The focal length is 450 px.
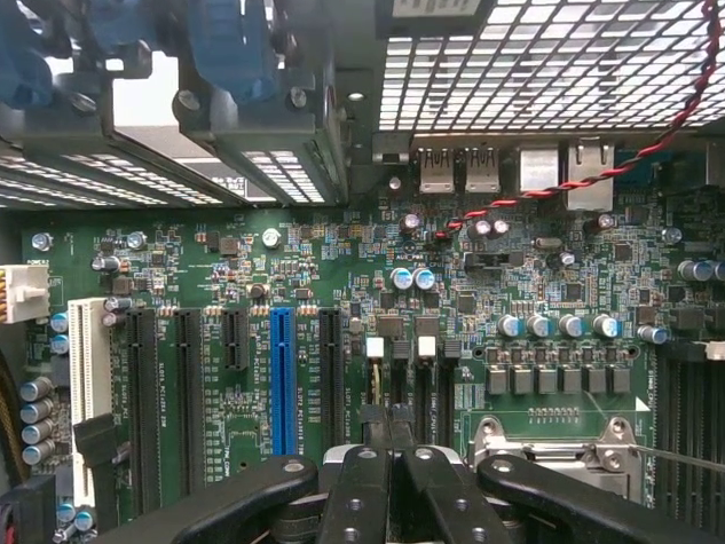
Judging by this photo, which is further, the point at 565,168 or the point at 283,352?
the point at 283,352

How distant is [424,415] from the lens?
192 millimetres

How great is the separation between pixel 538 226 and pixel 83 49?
0.169m

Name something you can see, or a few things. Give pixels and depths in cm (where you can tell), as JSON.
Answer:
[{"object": "motherboard", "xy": [338, 294], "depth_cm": 19.4}, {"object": "red-and-black twisted wire", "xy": [609, 173]}]

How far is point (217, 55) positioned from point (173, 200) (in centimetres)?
11.3

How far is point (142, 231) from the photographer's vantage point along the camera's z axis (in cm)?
19.4

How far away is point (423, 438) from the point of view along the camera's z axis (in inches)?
7.51

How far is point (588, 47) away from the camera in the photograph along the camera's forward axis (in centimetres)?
9.6

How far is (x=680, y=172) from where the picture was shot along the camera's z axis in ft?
0.589

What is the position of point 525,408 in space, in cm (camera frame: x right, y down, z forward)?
(7.0, 5.9, 19.3)

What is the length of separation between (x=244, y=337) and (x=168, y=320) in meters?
0.036

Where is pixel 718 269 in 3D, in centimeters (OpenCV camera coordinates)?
(14.7, -0.1, 18.5)

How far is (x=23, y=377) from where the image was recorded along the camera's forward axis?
19.2 cm

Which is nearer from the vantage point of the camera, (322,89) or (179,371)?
(322,89)

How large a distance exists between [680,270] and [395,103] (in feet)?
0.488

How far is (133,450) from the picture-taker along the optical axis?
188mm

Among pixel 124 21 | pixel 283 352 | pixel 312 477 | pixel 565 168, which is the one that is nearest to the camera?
pixel 124 21

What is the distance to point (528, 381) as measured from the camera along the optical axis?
187 millimetres
